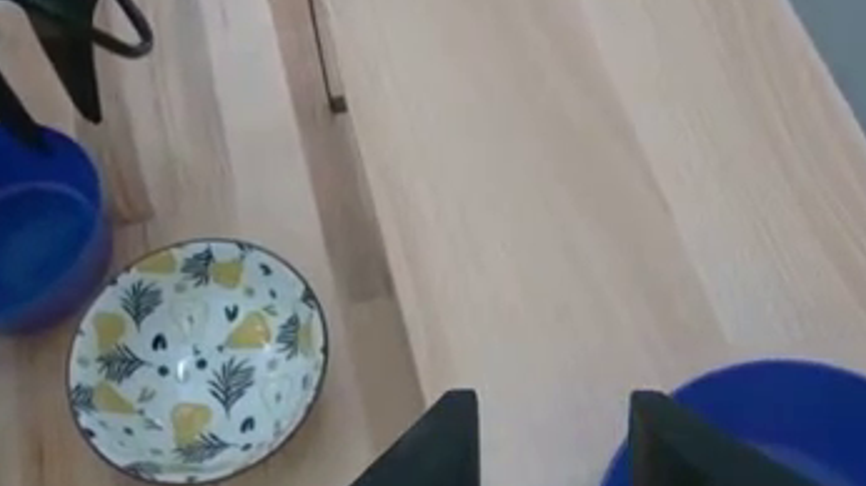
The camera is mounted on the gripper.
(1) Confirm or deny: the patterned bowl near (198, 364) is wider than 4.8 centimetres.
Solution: Yes.
